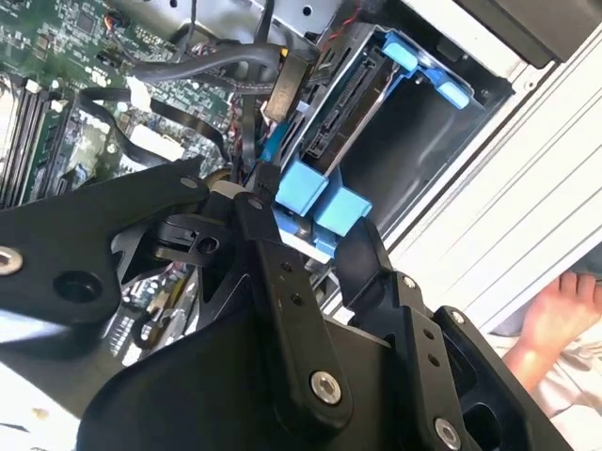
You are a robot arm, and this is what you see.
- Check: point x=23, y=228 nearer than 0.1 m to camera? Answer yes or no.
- Yes.
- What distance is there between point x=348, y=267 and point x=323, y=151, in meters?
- Around 0.076 m.
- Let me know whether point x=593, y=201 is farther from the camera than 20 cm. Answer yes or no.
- Yes.
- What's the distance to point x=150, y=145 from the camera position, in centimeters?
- Around 32.1 cm.
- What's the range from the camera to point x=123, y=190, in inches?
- Around 3.5 in.
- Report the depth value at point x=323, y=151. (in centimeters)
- Around 19.6 cm.
